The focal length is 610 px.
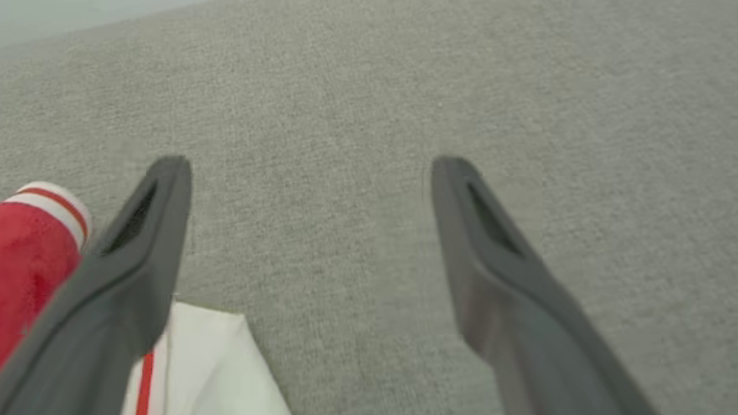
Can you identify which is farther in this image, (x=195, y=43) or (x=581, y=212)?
(x=195, y=43)

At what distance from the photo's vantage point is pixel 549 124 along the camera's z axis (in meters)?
0.271

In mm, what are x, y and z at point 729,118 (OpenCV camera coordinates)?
(153, -39, 269)

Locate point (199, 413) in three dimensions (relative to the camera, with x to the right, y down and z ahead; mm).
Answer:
(-52, 63, 188)

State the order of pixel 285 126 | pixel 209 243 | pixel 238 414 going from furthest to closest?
pixel 285 126 → pixel 209 243 → pixel 238 414

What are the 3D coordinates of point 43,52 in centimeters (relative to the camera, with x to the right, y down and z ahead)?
(-21.7, -10.3, 37.4)

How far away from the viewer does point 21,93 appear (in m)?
0.328

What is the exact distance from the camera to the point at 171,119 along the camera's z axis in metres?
0.291

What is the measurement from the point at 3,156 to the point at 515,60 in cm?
26.1

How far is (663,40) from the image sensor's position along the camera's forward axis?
0.314m

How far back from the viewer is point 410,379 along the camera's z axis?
0.196 m

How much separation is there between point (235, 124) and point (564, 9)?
19.5 cm

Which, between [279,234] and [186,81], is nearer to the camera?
[279,234]

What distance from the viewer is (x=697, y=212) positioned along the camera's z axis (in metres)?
0.234

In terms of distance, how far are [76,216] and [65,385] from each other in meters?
0.167

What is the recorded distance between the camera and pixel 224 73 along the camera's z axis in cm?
31.8

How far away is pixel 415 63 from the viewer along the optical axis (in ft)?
1.016

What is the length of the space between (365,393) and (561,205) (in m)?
0.104

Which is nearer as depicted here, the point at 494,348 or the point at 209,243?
the point at 494,348

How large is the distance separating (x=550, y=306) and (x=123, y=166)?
23.3 cm

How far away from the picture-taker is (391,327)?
20.8 cm

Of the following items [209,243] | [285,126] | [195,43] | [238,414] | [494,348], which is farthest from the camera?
[195,43]

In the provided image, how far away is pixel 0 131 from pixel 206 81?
113 mm
